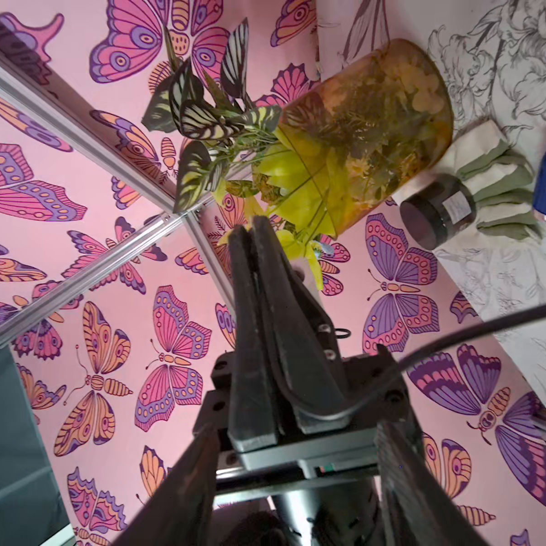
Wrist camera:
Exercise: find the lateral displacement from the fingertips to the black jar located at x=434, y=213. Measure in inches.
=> The TCP must translate sideways to align with the black jar located at x=434, y=213, by 6 inches to the right.
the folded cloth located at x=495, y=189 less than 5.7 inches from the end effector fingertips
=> no
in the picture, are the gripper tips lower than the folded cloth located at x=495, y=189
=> Yes.
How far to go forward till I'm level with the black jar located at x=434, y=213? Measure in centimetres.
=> The approach depth from the fingertips to the black jar located at x=434, y=213 is about 29 centimetres.
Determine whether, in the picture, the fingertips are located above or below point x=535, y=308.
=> The fingertips appear below point x=535, y=308 in the picture.
